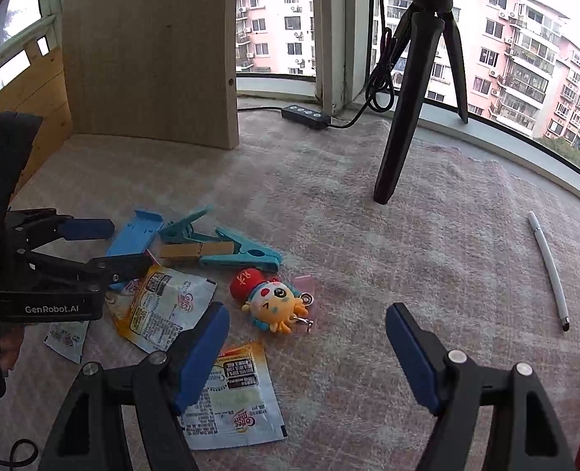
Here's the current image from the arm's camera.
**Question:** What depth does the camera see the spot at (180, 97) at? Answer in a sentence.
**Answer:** The spot at (180, 97) appears at a camera distance of 24.5 cm.

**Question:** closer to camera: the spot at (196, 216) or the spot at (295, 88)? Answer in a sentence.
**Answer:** Depth-wise, of the spot at (196, 216) and the spot at (295, 88), the nearer is the spot at (196, 216).

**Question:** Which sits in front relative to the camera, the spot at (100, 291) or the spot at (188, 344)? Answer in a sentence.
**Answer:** Of the spot at (100, 291) and the spot at (188, 344), the shallower in depth is the spot at (188, 344).

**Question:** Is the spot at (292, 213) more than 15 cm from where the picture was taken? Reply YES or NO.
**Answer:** YES.

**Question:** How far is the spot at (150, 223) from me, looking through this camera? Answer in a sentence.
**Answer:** The spot at (150, 223) lies at roughly 20.1 cm from the camera.

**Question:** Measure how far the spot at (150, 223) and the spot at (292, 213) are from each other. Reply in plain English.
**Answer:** Straight-line distance, the spot at (150, 223) to the spot at (292, 213): 12.4 cm.

